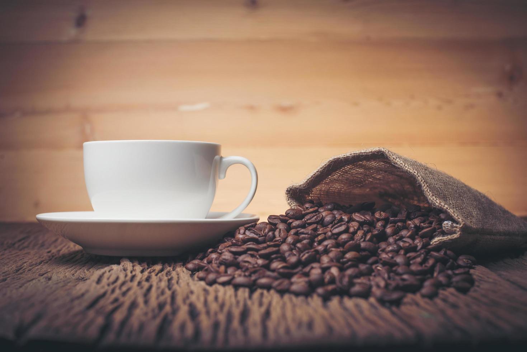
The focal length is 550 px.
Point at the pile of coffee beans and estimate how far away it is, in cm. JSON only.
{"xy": [339, 253], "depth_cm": 32.3}
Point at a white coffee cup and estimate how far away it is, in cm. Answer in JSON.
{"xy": [157, 178], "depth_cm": 36.1}
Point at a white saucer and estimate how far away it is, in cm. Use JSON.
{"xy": [139, 232], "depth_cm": 33.2}
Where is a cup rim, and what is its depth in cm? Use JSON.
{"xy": [150, 141], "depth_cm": 35.7}
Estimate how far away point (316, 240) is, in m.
0.342
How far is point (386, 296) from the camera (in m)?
0.288
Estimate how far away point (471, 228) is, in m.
0.343
